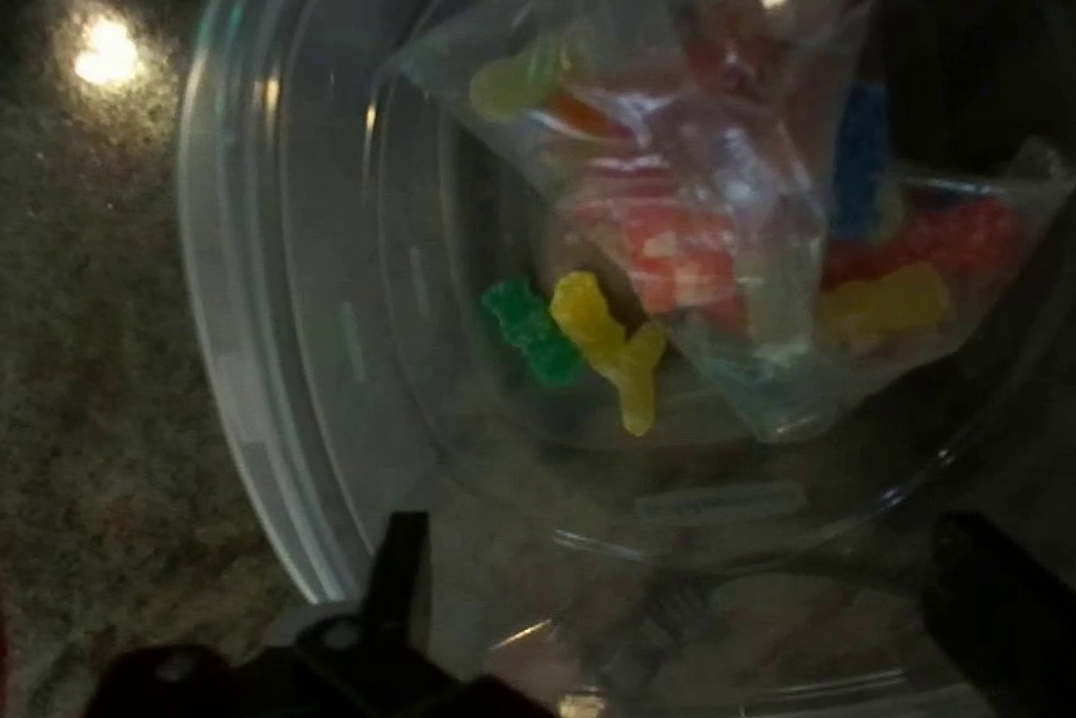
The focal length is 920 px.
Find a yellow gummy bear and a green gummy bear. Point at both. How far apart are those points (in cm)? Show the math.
Yellow gummy bear: pixel (598, 330), depth ≈ 21.8 cm
Green gummy bear: pixel (532, 333), depth ≈ 22.3 cm
Difference across the image ≈ 1.6 cm
Depth difference = 22.3 - 21.8 = 0.5 cm
Distance = sqrt(difference across the image^2 + depth difference^2) = sqrt(1.6^2 + 0.5^2) = 1.7 cm
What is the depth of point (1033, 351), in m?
0.223
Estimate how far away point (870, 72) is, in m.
0.195
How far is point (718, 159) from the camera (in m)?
0.161
